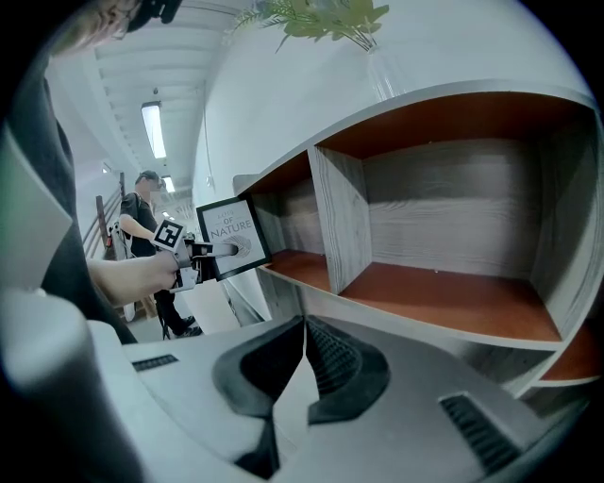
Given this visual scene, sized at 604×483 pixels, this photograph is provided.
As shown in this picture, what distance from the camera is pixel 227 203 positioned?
0.357 m

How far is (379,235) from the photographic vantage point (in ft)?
0.826

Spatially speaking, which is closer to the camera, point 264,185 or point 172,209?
point 264,185

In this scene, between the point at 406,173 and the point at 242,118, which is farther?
the point at 242,118

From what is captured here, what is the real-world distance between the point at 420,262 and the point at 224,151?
108.2cm

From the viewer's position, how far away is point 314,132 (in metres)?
0.286

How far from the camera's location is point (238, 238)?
14.00 inches

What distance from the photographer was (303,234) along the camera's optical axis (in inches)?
16.65

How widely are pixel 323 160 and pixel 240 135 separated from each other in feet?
2.110

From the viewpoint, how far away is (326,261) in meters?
0.332

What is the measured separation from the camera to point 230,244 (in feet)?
1.096

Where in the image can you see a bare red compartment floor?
(444,303)

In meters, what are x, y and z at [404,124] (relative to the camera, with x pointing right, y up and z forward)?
(0.107, 0.125, 0.106)

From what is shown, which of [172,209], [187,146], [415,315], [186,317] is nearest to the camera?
[415,315]

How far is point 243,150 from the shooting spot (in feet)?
1.835

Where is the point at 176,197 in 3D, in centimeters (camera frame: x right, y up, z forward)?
(-367.5, 131.5, 323.5)

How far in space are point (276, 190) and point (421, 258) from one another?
413 millimetres

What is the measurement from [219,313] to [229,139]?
119.5 centimetres
